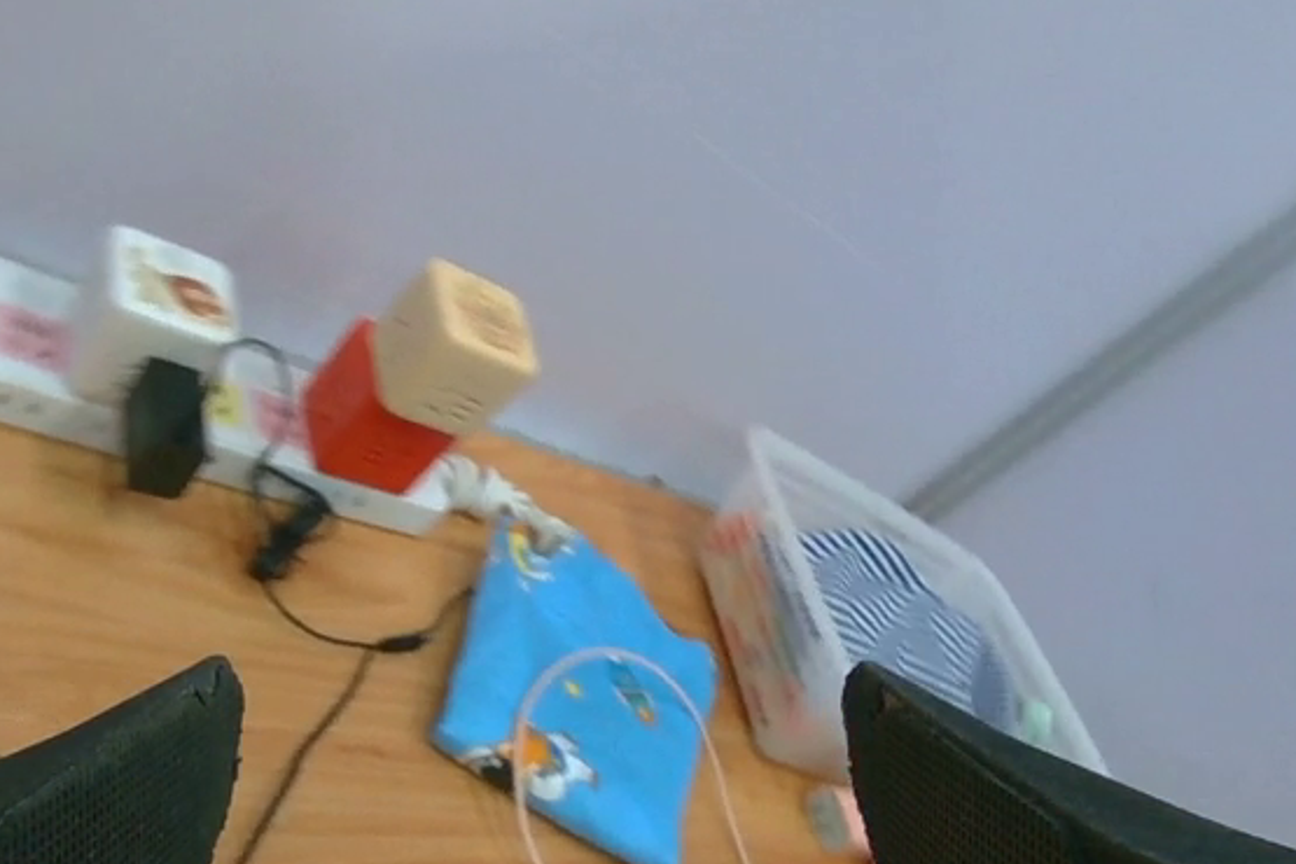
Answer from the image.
If only the left half of the picture were blacked out, would the black plug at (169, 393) be mostly blacked out too?
yes

To hold on to the black plug for as long as possible while panning, which way should the camera go, left or right?
left

